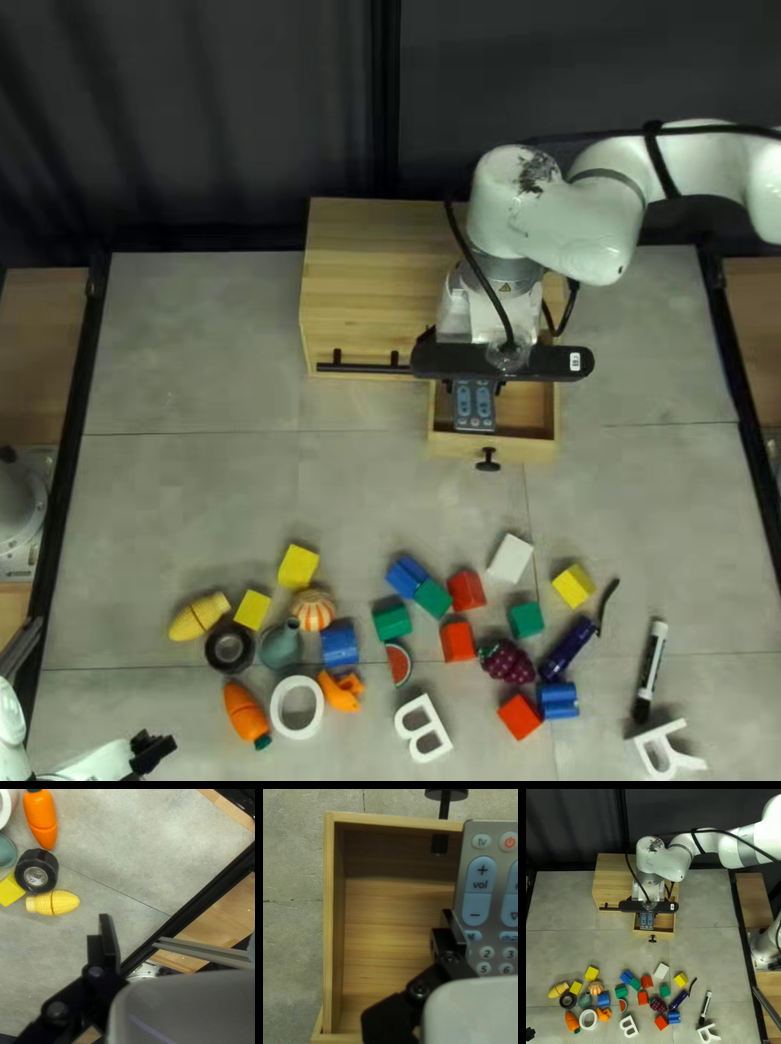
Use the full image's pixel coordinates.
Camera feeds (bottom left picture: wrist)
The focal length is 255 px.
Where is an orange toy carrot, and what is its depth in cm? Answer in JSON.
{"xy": [42, 818], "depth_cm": 28.3}
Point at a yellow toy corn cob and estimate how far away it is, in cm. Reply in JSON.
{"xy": [53, 902], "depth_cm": 36.7}
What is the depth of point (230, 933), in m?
0.438
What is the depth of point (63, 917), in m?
0.432
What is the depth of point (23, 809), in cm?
30.7
